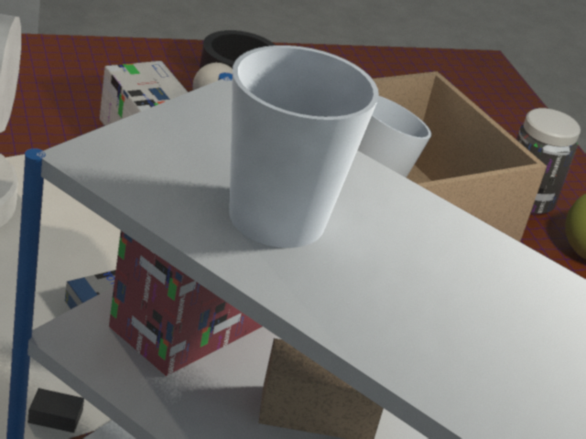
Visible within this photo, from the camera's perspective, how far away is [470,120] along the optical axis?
1.337 m

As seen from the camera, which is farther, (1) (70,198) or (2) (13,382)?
(1) (70,198)

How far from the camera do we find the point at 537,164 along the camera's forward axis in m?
1.251

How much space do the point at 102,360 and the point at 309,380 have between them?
0.487 ft

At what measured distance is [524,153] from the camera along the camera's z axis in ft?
4.160

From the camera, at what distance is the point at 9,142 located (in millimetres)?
1330

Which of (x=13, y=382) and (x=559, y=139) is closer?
(x=13, y=382)

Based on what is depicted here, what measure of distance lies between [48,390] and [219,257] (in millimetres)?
362

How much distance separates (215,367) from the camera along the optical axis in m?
0.849

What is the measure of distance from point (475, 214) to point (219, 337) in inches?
18.09

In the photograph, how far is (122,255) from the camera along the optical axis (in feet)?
2.700

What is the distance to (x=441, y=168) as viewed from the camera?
1394mm

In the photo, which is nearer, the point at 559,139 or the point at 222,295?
the point at 222,295

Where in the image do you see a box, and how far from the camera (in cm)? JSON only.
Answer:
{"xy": [313, 398], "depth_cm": 79.4}

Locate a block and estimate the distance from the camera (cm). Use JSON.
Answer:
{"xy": [56, 410], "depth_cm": 99.1}

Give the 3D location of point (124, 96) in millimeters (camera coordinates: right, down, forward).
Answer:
(-183, -134, 1327)

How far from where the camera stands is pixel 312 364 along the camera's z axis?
2.628 ft

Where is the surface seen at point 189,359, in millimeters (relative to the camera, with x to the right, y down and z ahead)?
(-72, 97, 842)

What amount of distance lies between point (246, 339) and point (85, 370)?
121 millimetres
